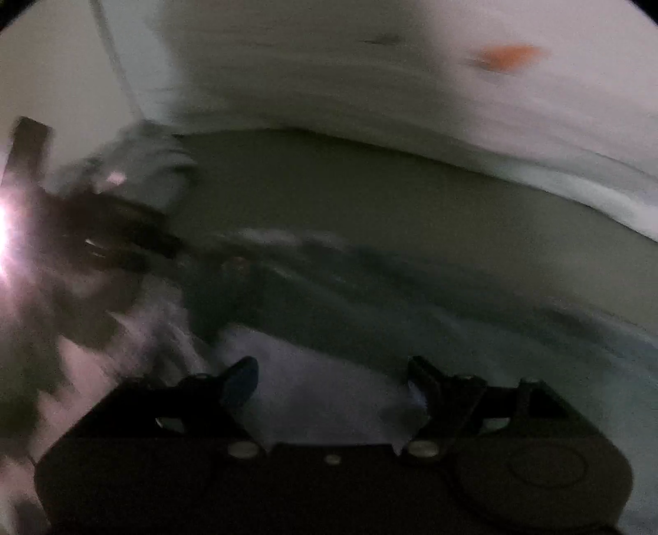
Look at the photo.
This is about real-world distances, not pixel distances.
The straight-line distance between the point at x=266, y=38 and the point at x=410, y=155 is 25 cm.
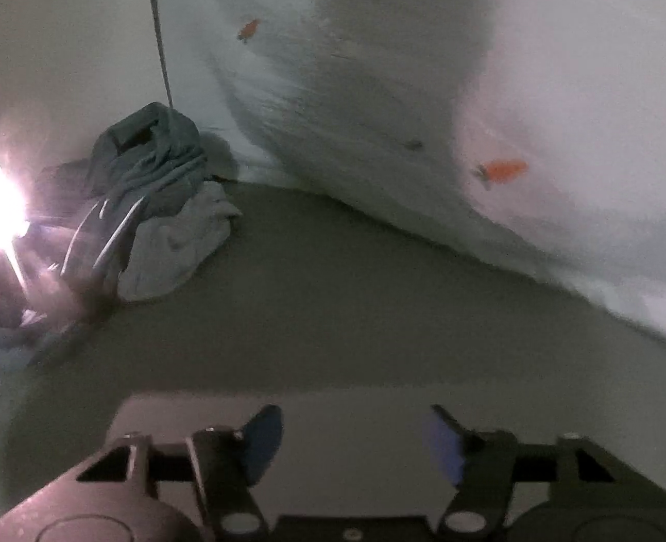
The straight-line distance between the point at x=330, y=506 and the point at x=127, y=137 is 63 cm.
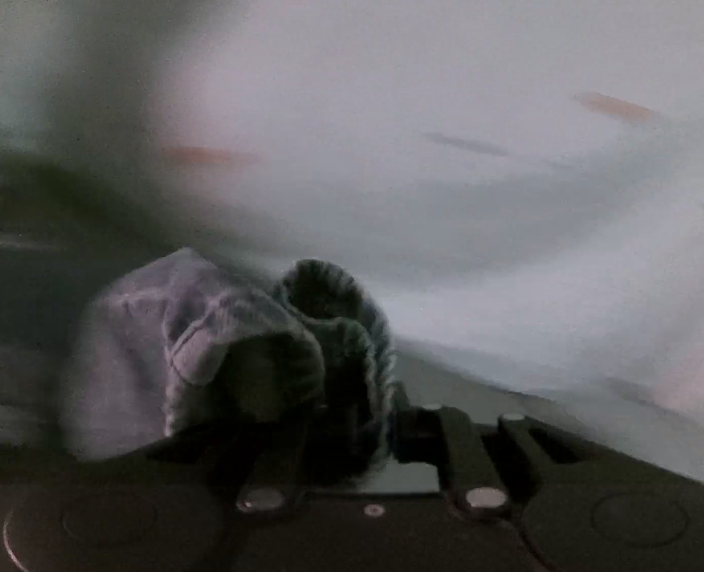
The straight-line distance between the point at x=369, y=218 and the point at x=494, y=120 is 18 cm.
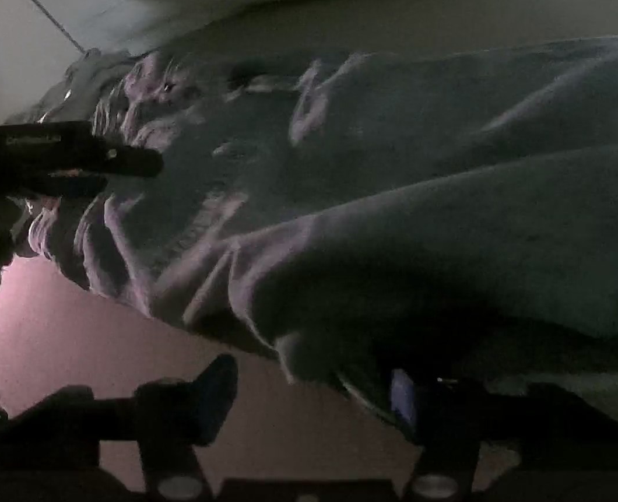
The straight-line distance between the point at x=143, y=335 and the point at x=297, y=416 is 13 cm.
